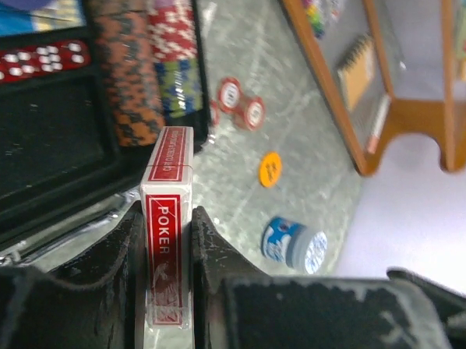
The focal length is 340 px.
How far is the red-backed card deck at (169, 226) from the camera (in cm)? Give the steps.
True size ≈ 1.4 cm
Opposite edges: (146, 226), (189, 227)
Apparent size = √((189 - 146)² + (227 - 226)²) = 43 px
Depth = focal length × true size / apparent size = 340 × 1.4 / 43 = 11.1 cm
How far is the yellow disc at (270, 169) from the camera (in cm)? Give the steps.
True size ≈ 4.9 cm
Opposite edges: (270, 153), (270, 187)
Apparent size = 187 - 153 = 34 px
Depth = focal length × true size / apparent size = 340 × 4.9 / 34 = 49.0 cm
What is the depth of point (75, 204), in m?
0.23
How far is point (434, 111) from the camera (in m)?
0.65
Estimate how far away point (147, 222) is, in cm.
11.7
